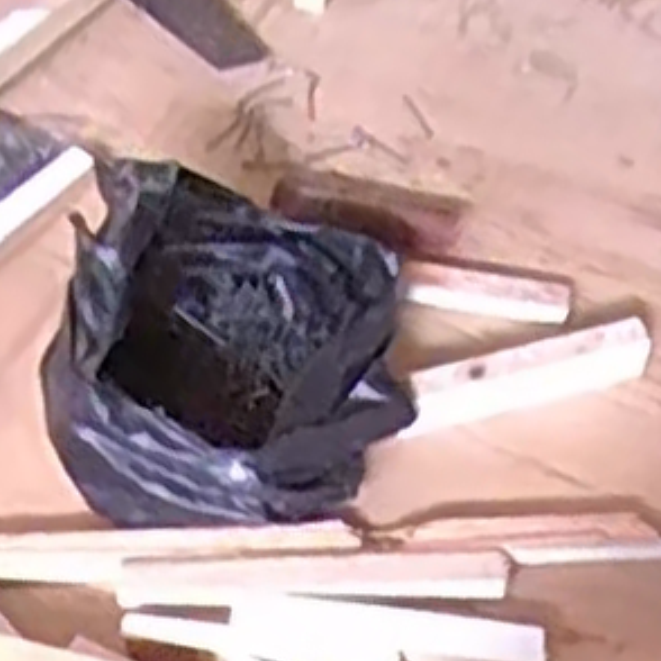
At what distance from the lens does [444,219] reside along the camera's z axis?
0.82 m

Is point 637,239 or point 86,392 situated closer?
point 86,392

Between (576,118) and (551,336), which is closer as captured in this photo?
(551,336)

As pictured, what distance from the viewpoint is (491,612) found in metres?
0.68

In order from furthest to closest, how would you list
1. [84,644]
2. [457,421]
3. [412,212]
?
1. [412,212]
2. [457,421]
3. [84,644]

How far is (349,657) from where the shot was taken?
0.66m

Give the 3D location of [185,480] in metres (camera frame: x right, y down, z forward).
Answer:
(-0.067, 0.069, 0.682)

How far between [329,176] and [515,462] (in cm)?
21.1

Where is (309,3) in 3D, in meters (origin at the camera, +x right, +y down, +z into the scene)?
(-0.013, -0.208, 0.948)

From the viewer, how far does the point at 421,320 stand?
0.79m

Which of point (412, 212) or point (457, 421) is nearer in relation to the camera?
point (457, 421)

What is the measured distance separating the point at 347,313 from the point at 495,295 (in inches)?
3.60

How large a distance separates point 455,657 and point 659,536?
12.1cm

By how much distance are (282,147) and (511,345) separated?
0.644 feet

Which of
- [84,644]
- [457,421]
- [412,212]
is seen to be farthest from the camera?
[412,212]

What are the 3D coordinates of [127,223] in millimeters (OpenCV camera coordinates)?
(-95, -50, 695)

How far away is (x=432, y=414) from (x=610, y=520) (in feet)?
0.33

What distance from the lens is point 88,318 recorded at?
0.69m

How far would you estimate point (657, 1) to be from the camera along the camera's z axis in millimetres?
978

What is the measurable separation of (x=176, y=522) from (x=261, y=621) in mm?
67

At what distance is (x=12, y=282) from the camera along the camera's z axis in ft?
2.59

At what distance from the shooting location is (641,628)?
680 mm

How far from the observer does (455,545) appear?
0.69m
